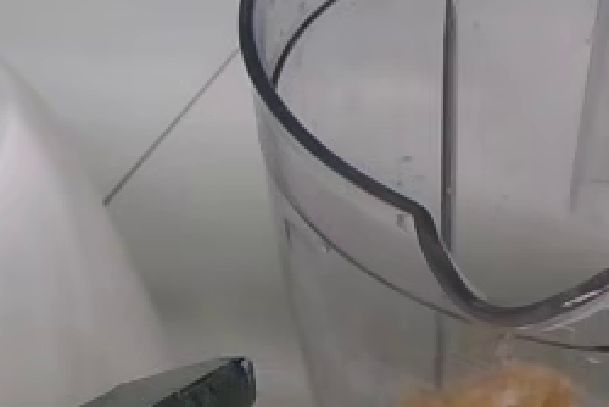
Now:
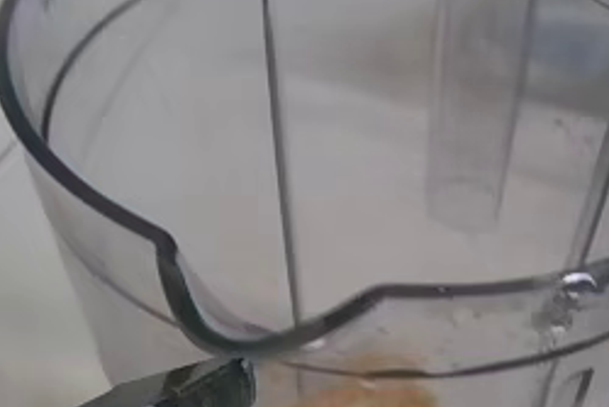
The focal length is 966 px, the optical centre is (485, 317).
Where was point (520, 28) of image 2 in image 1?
out of view
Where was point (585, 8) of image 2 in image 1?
out of view
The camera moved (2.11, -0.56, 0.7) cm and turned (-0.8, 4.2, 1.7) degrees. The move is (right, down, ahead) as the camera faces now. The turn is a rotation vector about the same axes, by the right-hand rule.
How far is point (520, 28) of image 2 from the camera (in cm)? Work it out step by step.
Same point in image 1: out of view, so can't triangulate
Depth: about 21.5 cm
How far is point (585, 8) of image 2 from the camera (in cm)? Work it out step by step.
Same point in image 1: out of view, so can't triangulate
Depth: about 20.3 cm
